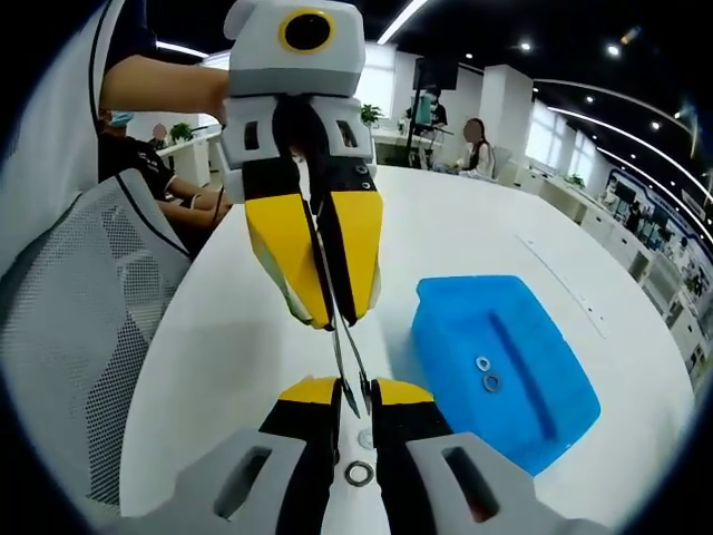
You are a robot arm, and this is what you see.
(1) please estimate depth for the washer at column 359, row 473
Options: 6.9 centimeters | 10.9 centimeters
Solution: 10.9 centimeters
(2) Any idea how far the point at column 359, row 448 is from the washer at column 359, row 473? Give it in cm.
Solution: 1.8 centimeters
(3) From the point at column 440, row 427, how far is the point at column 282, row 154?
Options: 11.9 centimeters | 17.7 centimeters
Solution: 11.9 centimeters
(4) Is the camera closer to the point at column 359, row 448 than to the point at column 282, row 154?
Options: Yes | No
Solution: No
